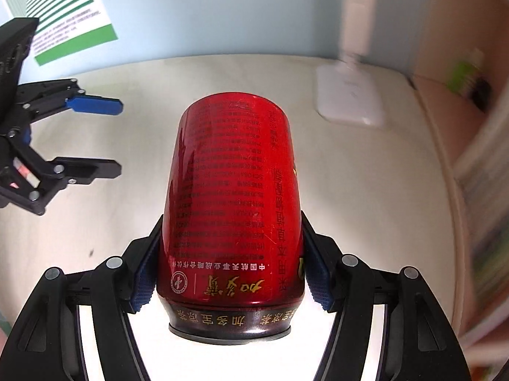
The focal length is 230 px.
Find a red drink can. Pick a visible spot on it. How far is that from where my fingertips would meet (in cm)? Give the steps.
Where the fingertips would meet: at (233, 224), depth ≈ 12.9 cm
Red drink can: at (231, 277), depth ≈ 7.1 cm
Forward = object depth - fingertip depth = 7.1 - 12.9 = -5.8 cm
Right of the fingertips ≈ -0.1 cm
Down from the fingertips ≈ 0.3 cm
Distance = √(forward² + right² + down²) = √((-5.8)² + (-0.1)² + 0.3²) = 5.8 cm
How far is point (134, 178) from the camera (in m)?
0.311
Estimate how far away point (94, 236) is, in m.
0.266
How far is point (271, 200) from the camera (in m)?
0.087
